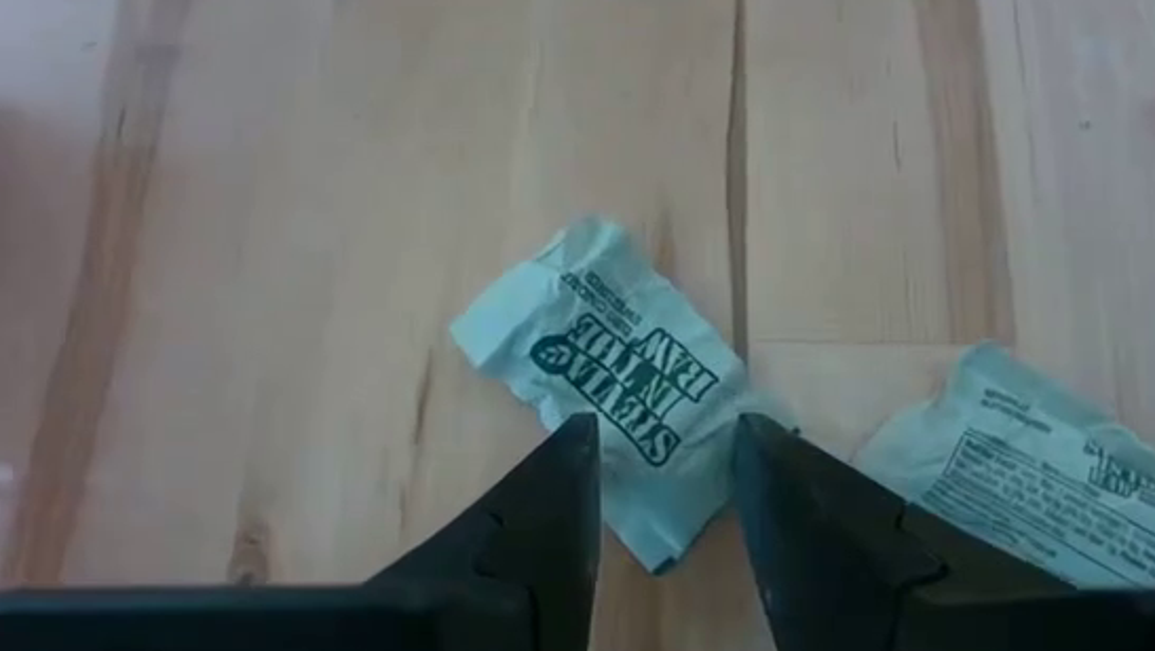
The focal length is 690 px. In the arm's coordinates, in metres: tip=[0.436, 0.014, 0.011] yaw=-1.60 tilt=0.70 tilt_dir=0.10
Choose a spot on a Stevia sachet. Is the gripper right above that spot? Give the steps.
Stevia sachet: at (609, 379)
Going straight down, the gripper lands at: (673, 445)
Offset right in the image ≈ -0.010 m
Offset up in the image ≈ 0.011 m
Image right, in the arm's axes = (cos(yaw), sin(yaw)) = (cos(-1.60), sin(-1.60)) = (-0.029, -1.000)
Image up, in the arm's axes = (-sin(yaw), cos(yaw)) = (1.000, -0.029)
Move = offset right × image right + offset up × image up = -0.010 × (-0.029, -1.000) + 0.011 × (1.000, -0.029) = (0.011, 0.010) m
New position = tip + move = (0.436, 0.014) + (0.011, 0.010) = (0.447, 0.024) m
Distance to move = √(0.011² + 0.010²) = 0.015 m
Lined up (within 0.02 m)? 0.015 < 0.02, so yes
